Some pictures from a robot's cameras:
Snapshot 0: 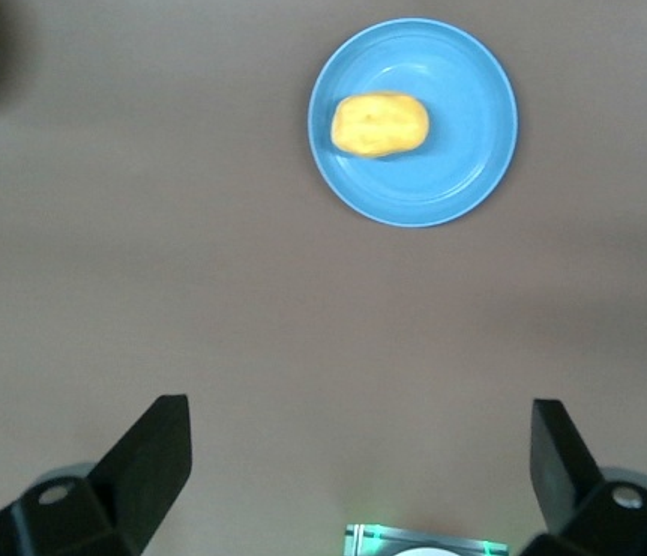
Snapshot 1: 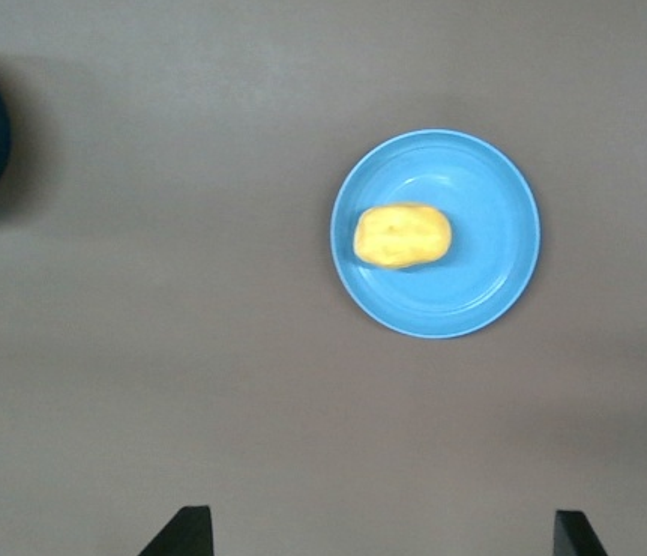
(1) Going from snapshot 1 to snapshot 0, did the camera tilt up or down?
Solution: Down.
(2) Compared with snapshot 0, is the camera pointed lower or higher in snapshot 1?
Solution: Higher.
